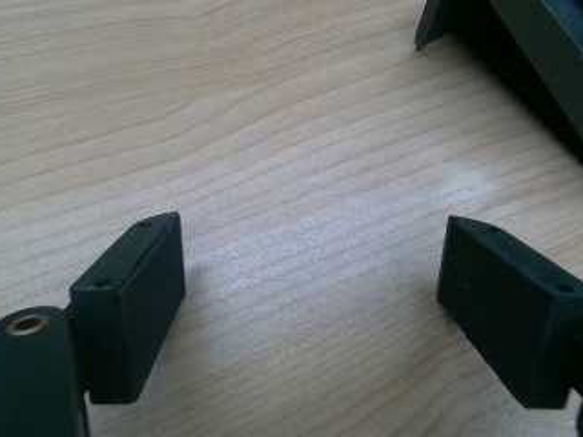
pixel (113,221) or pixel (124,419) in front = pixel (124,419)
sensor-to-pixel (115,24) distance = 15.5 cm
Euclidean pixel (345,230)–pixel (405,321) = 3.0 cm
